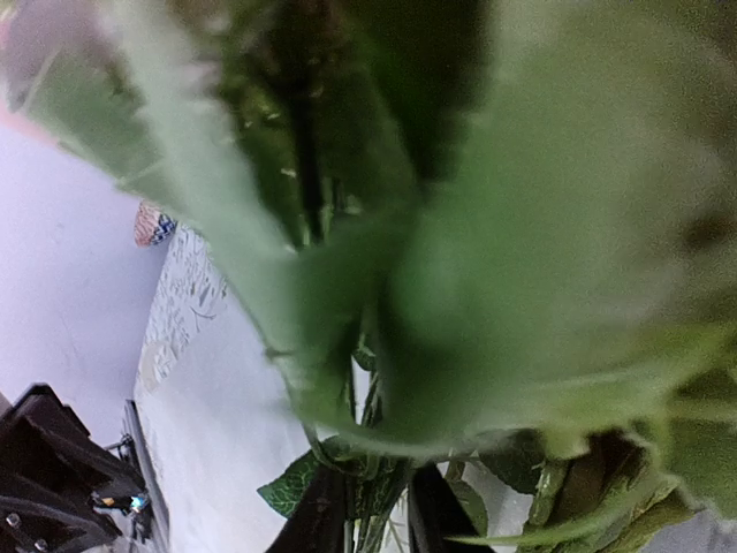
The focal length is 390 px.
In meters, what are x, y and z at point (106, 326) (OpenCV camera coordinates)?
(-0.485, 0.096, 0.606)

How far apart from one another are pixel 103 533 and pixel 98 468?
35 mm

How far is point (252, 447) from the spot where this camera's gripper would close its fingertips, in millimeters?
169

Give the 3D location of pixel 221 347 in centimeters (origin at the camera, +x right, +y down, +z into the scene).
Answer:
(-12.5, 6.1, 31.0)

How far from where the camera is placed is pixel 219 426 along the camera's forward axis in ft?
0.91

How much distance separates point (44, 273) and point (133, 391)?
0.28 metres

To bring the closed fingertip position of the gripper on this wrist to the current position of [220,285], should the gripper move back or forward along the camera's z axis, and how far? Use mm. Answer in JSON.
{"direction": "forward", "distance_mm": 258}

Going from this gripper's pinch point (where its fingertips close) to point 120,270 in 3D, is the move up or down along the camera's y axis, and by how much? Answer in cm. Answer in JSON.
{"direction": "up", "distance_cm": 6.0}

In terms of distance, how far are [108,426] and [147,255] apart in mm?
359

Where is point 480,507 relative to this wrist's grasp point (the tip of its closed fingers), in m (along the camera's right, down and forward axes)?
(0.031, 0.017, 0.006)

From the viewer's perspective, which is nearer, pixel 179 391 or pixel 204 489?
pixel 204 489

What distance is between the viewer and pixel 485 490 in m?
0.10

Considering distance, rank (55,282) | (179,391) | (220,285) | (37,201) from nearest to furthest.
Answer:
(220,285)
(179,391)
(37,201)
(55,282)

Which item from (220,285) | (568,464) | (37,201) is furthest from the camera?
(37,201)

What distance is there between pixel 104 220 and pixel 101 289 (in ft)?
0.41

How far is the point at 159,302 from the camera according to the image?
56.2 centimetres

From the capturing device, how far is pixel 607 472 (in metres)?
0.07

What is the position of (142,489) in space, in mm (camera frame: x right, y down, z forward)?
(-105, 99, 141)

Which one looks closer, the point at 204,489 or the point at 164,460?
the point at 204,489

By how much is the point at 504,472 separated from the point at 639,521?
0.126 feet

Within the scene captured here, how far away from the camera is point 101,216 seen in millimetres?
575

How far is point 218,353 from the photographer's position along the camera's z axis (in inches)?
12.35

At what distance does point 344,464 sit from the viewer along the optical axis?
78 millimetres

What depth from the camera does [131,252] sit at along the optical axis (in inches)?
24.42

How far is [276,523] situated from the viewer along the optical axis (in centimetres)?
19.1

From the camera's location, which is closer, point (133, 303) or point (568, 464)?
point (568, 464)
